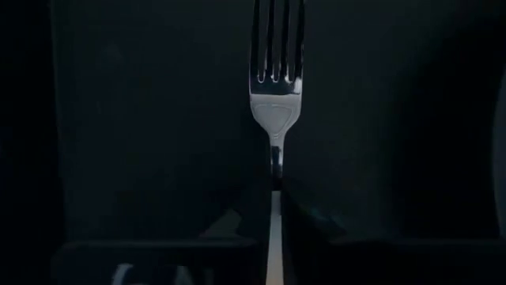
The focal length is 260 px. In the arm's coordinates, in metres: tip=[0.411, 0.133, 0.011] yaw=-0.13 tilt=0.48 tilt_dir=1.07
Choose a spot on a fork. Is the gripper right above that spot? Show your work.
Fork: at (275, 119)
Where the gripper would land: (271, 187)
Offset right in the picture ≈ -0.003 m
Offset up in the picture ≈ 0.029 m
Picture right, in the arm's axes = (cos(yaw), sin(yaw)) = (cos(-0.13), sin(-0.13)) = (0.992, -0.130)
Picture up, in the arm's axes = (-sin(yaw), cos(yaw)) = (0.130, 0.992)
Move = offset right * picture right + offset up * picture up = -0.003 * (0.992, -0.130) + 0.029 * (0.130, 0.992) = (0.001, 0.029) m
Goal = tip + move = (0.411, 0.133) + (0.001, 0.029) = (0.412, 0.162) m
Length of the move = sqrt(0.001^2 + 0.029^2) = 0.029 m
Lined up (within 0.02 m)? 0.029 >= 0.02, so no
